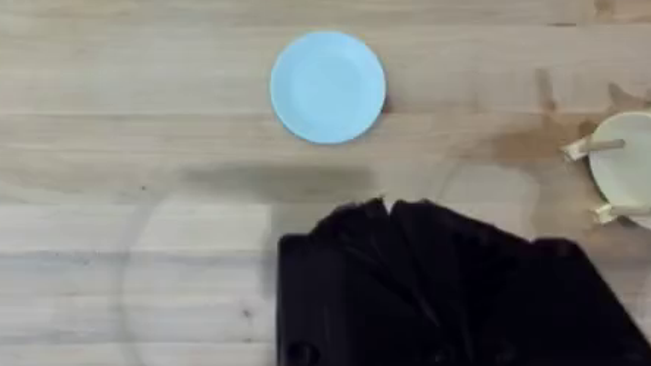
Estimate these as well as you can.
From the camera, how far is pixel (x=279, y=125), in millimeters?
535
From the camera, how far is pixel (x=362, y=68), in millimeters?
540
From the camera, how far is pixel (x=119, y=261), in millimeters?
512
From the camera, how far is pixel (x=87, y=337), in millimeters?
506
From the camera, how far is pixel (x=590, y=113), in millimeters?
570
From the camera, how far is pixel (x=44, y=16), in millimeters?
512
